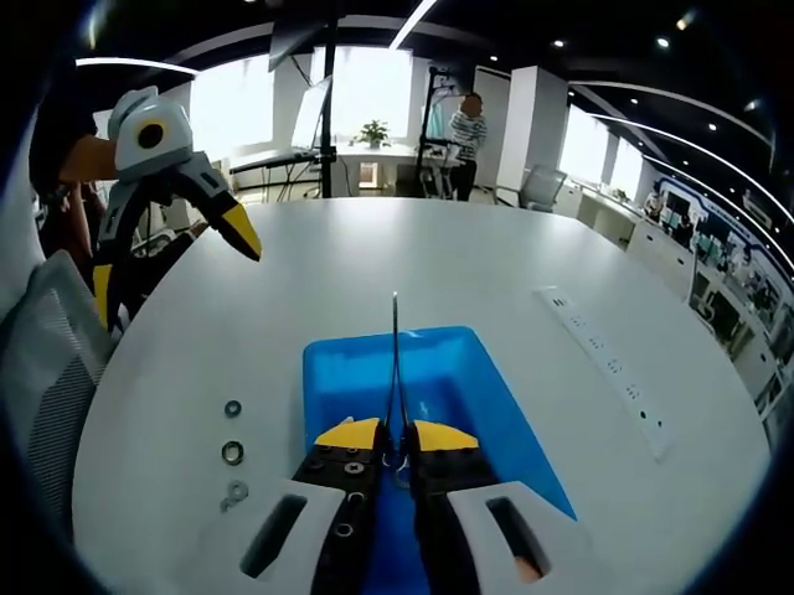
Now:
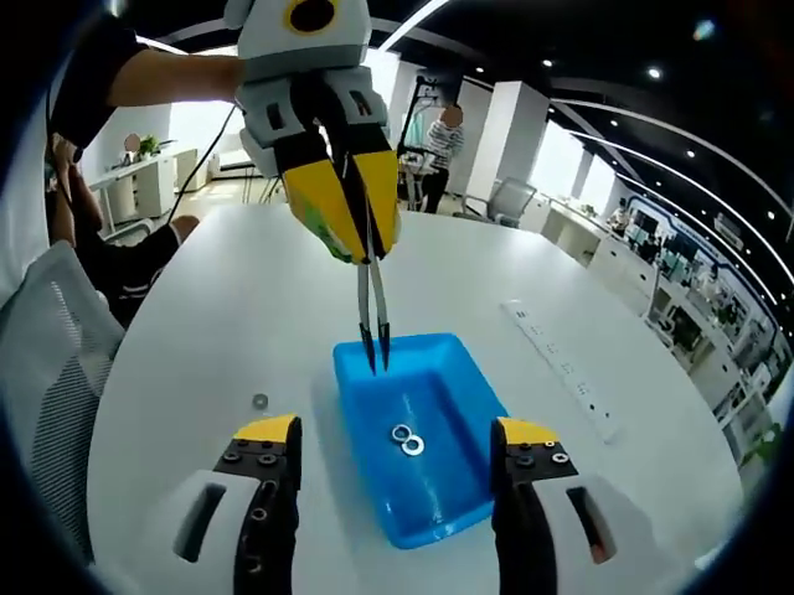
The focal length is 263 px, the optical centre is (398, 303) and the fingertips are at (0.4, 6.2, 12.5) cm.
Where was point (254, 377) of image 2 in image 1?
[234, 382]
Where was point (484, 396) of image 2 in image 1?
[502, 399]
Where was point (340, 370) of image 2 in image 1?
[308, 371]
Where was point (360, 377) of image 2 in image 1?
[334, 378]
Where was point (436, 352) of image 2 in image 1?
[447, 349]
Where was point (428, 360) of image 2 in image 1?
[438, 357]
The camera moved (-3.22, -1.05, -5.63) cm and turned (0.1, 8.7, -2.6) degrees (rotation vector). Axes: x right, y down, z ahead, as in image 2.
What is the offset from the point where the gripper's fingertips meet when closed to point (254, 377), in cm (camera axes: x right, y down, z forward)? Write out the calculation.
Same point in image 1: (234, 382)
Lens distortion: too large to triangulate
Depth by eye ~ 22.1 cm
Right of the camera ~ -14.0 cm
Down from the camera ~ 7.2 cm
From the fingertips = (right, down, depth) - fingertips = (-14.0, 7.2, 22.1) - (0.4, 6.2, 12.5) = (-14.4, 1.0, 9.6) cm
Between the fingers? no
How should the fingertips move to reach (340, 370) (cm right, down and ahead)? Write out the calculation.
Same point in image 1: (308, 371)
Lens distortion: small
With the camera's turn undone = (308, 371) rotated by (-0.1, -8.7, 2.6) degrees = (257, 371)
Shift in x = 257 - 340 = -83 px
Pixels from centre = 257 - 398 = -141 px
Depth = (focal length * move right - pixels from centre * move ahead) / shift = (263 * (-3.22) - (-141) * (-5.63)) / (-83) = (-846.86 - 793.83) / (-83) = -1640.69 / (-83) = 19.8 cm
Right of the camera ~ -4.5 cm
Down from the camera ~ 5.2 cm
From the fingertips = (right, down, depth) - fingertips = (-4.5, 5.2, 19.8) - (0.4, 6.2, 12.5) = (-4.9, -1.0, 7.3) cm
Between the fingers? no
